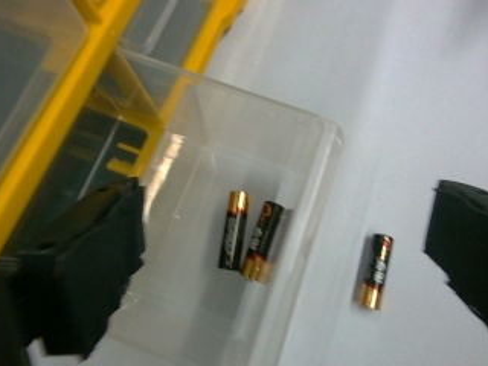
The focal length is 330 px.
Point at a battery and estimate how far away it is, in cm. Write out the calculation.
Position in the image: (237, 202)
Endpoints: (228, 269), (241, 191)
Size in pixels = sqrt((241 - 228)**2 + (269 - 191)**2) = 79 px
Real size ~ 4.9 cm
Distance from the camera = focal length * real size / size in pixels = 330 * 4.9 / 79 = 20.5 cm
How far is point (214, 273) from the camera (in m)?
0.230
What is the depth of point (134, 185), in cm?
8.7
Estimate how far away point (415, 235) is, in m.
0.235
